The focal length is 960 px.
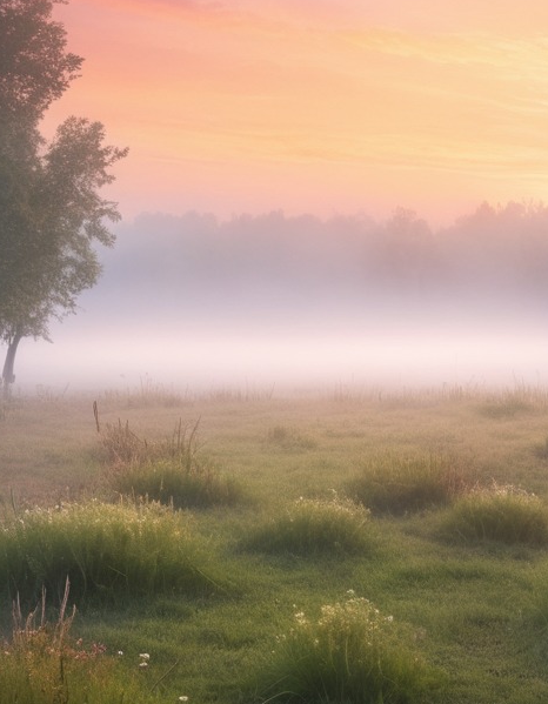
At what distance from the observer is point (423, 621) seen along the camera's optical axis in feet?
29.9

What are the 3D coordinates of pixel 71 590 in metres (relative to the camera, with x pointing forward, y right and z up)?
(9.94, -2.04, -2.41)

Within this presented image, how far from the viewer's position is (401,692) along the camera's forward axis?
717 centimetres

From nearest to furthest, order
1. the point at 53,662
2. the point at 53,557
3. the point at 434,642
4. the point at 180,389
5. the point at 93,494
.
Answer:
the point at 53,662, the point at 434,642, the point at 53,557, the point at 93,494, the point at 180,389

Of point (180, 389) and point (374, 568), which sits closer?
point (374, 568)

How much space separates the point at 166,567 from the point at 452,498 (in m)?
5.36

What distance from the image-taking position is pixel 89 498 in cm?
1313

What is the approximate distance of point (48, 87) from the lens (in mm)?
29426

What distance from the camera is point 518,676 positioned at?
7.68 metres

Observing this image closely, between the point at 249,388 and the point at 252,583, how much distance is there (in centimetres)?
2812

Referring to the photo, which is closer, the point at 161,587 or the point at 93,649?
the point at 93,649

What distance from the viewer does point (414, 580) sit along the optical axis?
1057cm

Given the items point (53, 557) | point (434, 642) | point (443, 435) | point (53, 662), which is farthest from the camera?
point (443, 435)

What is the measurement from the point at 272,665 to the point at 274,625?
1.45m

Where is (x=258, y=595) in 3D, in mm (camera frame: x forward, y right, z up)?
(10094, -154, -2537)

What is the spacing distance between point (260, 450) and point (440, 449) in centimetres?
386

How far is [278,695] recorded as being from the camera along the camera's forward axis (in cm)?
709

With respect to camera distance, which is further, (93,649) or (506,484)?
(506,484)

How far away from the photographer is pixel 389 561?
444 inches

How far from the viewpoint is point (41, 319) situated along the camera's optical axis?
3476 cm

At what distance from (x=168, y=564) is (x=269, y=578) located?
1.14 meters

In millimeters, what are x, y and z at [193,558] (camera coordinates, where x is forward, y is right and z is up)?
(10510, -857, -2236)

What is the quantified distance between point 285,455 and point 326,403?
39.1 ft
